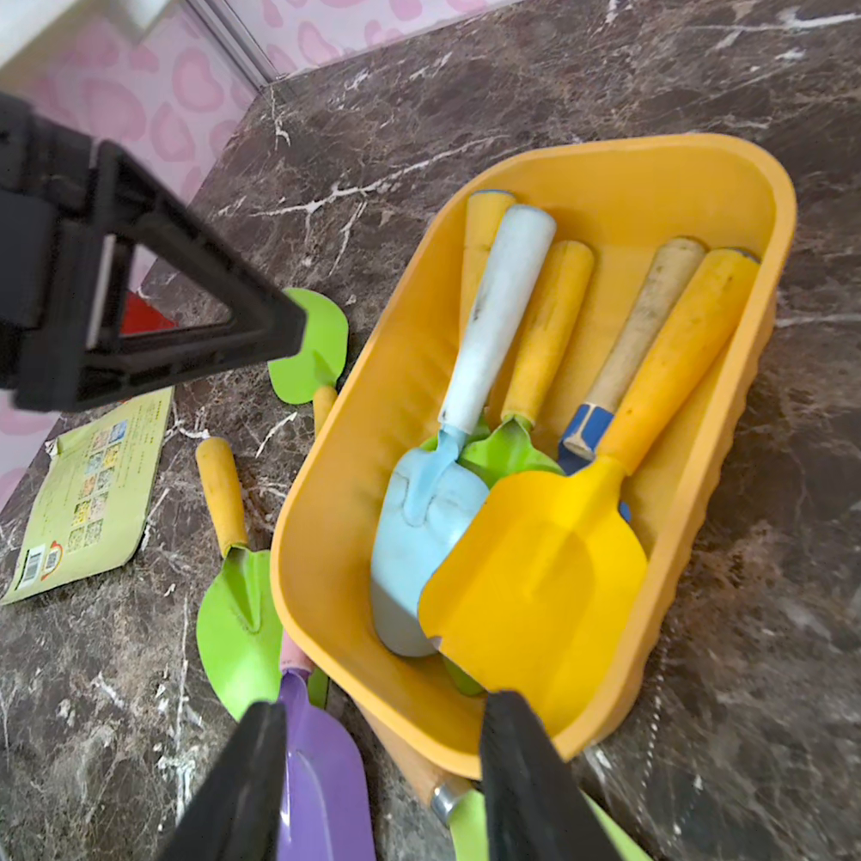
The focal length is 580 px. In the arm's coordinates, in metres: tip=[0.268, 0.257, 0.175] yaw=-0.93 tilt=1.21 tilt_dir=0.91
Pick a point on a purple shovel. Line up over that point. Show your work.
Purple shovel: at (323, 840)
Going straight down, the gripper lands at: (635, 817)
Offset right in the image ~ -0.125 m
Offset up in the image ~ -0.005 m
Image right, in the arm's axes = (cos(yaw), sin(yaw)) = (cos(-0.93), sin(-0.93)) = (0.598, -0.802)
Image up, in the arm's axes = (-sin(yaw), cos(yaw)) = (0.802, 0.598)
Move = offset right * image right + offset up * image up = -0.125 * (0.598, -0.802) + (-0.005) * (0.802, 0.598) = (-0.079, 0.097) m
New position = tip + move = (0.268, 0.257) + (-0.079, 0.097) = (0.189, 0.354) m
Length of the move = sqrt((-0.079)**2 + 0.097**2) = 0.125 m
Already lined up (within 0.02 m)? 0.125 >= 0.02, so no
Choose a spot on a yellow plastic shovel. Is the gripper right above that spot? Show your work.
Yellow plastic shovel: at (524, 607)
Going straight down, the gripper lands at: (635, 817)
Offset right in the image ~ -0.014 m
Offset up in the image ~ 0.059 m
Image right, in the arm's axes = (cos(yaw), sin(yaw)) = (cos(-0.93), sin(-0.93)) = (0.598, -0.802)
Image up, in the arm's axes = (-sin(yaw), cos(yaw)) = (0.802, 0.598)
Move = offset right * image right + offset up * image up = -0.014 * (0.598, -0.802) + 0.059 * (0.802, 0.598) = (0.039, 0.047) m
New position = tip + move = (0.268, 0.257) + (0.039, 0.047) = (0.307, 0.304) m
Length of the move = sqrt(0.039**2 + 0.047**2) = 0.061 m
Lined up (within 0.02 m)? 0.061 >= 0.02, so no
